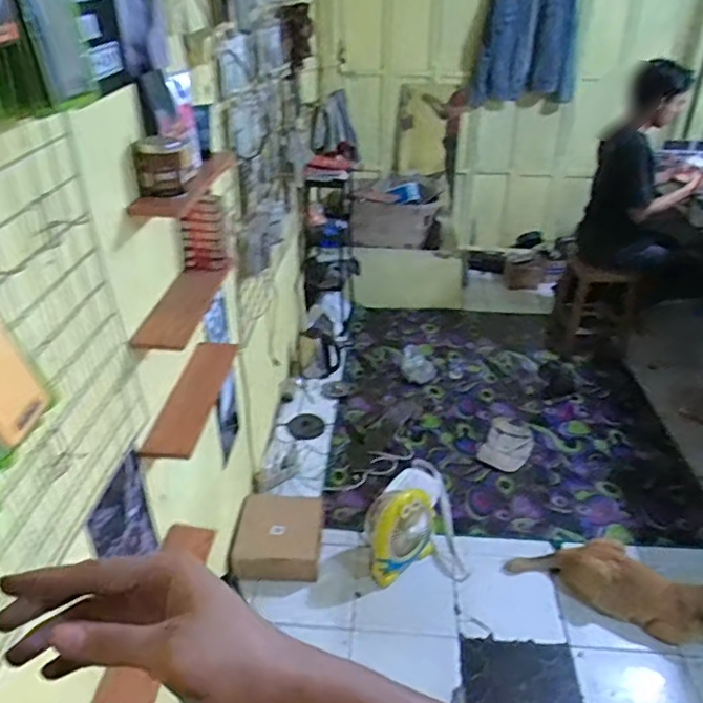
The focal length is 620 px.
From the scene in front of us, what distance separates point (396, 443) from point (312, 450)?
351 mm

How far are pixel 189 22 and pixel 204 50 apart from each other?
0.073 m

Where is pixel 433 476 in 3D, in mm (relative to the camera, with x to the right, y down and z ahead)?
(310, 472, 2335)

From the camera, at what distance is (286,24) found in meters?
2.086

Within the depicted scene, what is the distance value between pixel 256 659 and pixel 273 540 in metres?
1.585

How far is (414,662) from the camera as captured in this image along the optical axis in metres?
1.737

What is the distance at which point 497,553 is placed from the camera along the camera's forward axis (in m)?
2.001

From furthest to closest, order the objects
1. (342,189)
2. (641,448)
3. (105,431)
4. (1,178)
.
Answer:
(342,189), (641,448), (105,431), (1,178)

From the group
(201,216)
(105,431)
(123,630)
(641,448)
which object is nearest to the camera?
(123,630)

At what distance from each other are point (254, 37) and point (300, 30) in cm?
44.6

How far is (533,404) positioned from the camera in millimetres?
2767

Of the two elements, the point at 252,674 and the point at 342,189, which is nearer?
the point at 252,674

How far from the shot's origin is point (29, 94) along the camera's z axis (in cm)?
68.9

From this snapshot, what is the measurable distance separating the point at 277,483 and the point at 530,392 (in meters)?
1.279

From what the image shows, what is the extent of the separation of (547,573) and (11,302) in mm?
1730

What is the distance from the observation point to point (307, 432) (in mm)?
2513

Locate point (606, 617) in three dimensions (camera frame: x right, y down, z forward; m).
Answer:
(0.730, 0.760, 1.772)

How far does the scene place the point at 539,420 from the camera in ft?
8.734

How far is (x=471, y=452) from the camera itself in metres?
2.452

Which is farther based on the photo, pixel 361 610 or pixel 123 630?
pixel 361 610

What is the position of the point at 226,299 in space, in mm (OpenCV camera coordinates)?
(-351, -145, 1737)

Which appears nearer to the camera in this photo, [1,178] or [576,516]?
[1,178]

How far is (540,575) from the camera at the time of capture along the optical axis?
1.932 m
